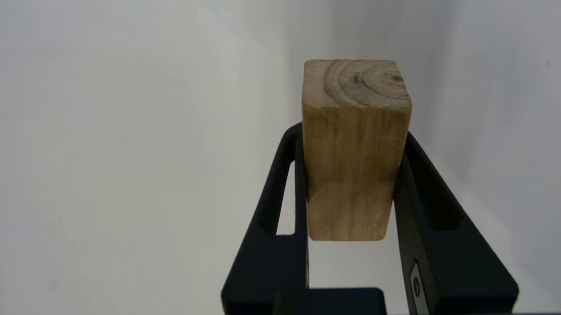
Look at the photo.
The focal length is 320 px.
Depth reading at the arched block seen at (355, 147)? approximately 94mm
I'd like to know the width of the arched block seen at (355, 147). approximately 29mm
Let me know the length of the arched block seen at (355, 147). approximately 64mm
